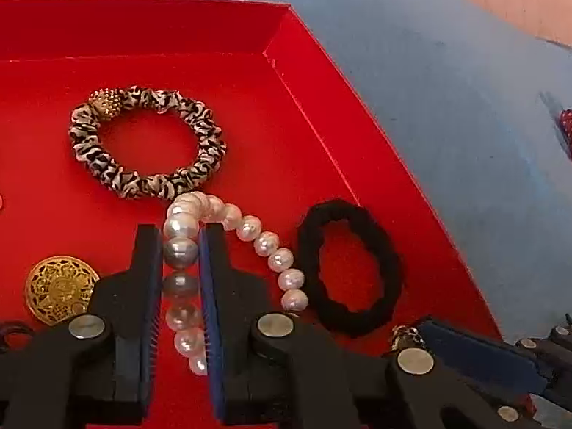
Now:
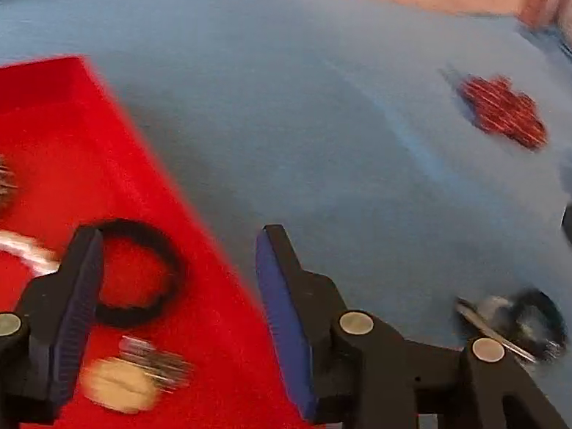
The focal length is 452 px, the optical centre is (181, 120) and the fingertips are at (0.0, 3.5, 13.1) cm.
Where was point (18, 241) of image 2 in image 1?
[246, 221]
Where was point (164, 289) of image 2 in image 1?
[382, 294]
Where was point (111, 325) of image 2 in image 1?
[341, 331]
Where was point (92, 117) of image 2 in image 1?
[291, 79]
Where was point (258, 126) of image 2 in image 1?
[421, 121]
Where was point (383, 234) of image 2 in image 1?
[518, 249]
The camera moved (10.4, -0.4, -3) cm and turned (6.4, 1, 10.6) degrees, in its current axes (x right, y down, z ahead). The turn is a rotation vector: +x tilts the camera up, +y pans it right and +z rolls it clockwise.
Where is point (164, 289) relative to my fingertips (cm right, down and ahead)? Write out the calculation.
Match in image 1: (382, 294)
Lens distortion: too large to triangulate
Depth by eye ~ 18.6 cm
Right of the camera ~ -0.8 cm
Down from the camera ~ 7.3 cm
Offset = (right, down, depth) - fingertips = (-0.8, 7.3, 18.6) - (0.0, 3.5, 13.1) = (-0.8, 3.8, 5.5) cm
Is that point where the fingertips would close? no
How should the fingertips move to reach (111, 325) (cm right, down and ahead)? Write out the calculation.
Match in image 1: (341, 331)
Lens distortion: too large to triangulate
Depth by eye ~ 17.2 cm
Right of the camera ~ -2.9 cm
Down from the camera ~ 8.5 cm
Offset = (right, down, depth) - fingertips = (-2.9, 8.5, 17.2) - (0.0, 3.5, 13.1) = (-2.9, 5.0, 4.1) cm
Is that point where the fingertips would close? no
